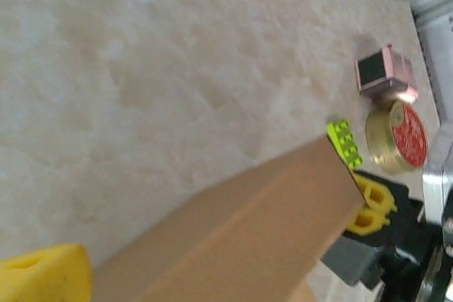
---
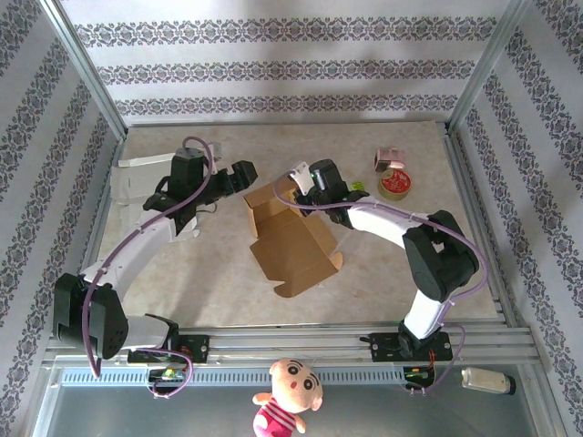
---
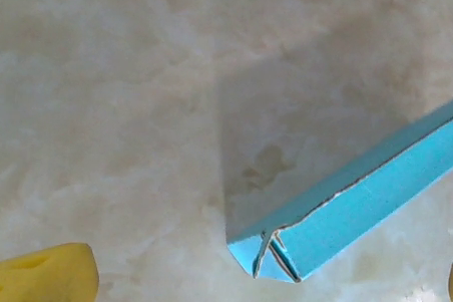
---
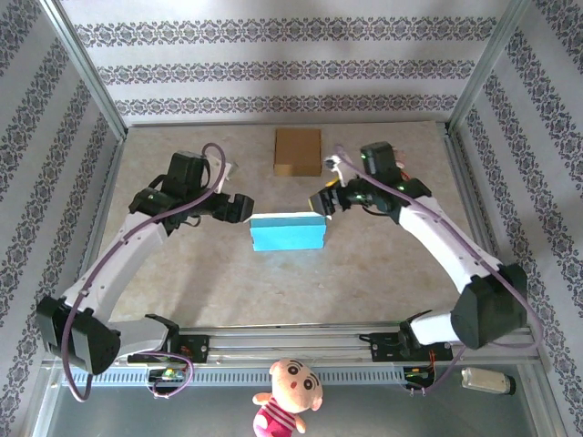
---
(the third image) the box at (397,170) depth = 20.6 cm
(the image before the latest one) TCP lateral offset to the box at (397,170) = right: 6.5 cm
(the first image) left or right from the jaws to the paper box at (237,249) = left
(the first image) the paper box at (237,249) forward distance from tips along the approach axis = 5.8 cm
